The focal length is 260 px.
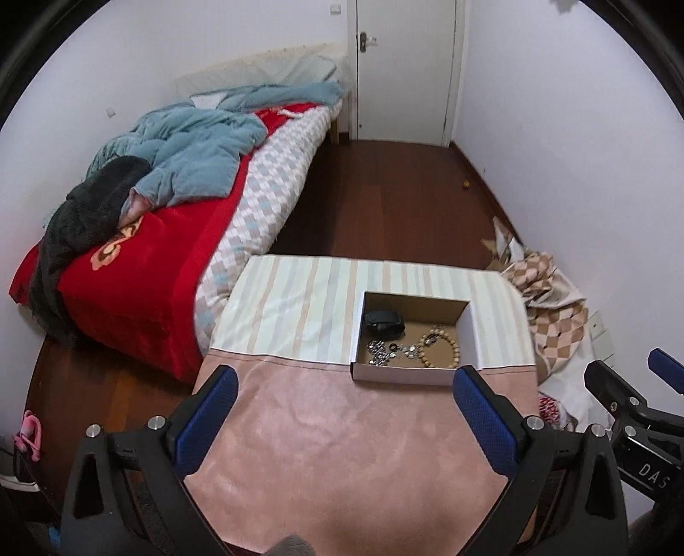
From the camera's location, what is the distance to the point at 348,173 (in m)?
1.621

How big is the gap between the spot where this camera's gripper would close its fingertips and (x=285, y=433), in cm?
26.6

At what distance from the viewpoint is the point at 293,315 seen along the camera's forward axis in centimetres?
44.4

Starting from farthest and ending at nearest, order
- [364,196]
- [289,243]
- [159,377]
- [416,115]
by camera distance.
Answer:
[416,115] → [364,196] → [289,243] → [159,377]

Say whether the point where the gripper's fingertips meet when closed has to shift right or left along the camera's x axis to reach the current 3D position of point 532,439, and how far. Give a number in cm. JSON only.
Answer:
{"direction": "right", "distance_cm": 5.9}

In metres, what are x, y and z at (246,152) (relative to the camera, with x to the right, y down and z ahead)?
(-0.321, -0.456, 0.735)

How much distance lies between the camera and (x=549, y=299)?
0.691 m

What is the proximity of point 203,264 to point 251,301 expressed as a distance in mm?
129

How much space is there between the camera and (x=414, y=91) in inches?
64.27

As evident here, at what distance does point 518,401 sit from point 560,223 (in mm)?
875

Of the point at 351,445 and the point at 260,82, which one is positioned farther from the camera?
the point at 260,82

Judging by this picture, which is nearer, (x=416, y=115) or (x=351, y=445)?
(x=351, y=445)

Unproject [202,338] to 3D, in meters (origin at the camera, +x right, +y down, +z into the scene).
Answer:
(-0.266, 0.091, 0.438)

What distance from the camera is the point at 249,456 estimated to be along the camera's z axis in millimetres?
297

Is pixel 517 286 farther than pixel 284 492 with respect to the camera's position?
Yes

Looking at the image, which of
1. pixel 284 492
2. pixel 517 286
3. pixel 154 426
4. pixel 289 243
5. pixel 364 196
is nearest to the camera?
pixel 154 426

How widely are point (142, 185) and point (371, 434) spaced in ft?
2.778

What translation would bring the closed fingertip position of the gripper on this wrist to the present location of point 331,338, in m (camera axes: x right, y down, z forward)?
(-0.020, 0.042, 0.286)

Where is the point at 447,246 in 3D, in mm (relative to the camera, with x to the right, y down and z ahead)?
(496, -210, 1178)

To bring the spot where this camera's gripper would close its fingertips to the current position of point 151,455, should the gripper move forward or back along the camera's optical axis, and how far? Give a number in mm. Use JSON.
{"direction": "back", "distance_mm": 82}

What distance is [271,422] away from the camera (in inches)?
13.05

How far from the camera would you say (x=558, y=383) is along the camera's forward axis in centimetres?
56.7

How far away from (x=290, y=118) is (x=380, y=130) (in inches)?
46.16

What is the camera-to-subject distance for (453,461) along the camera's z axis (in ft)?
0.941

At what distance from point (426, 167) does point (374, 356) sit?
1750 mm

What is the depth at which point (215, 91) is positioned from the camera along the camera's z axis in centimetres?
152.6

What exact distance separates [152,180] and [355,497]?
89.7 cm
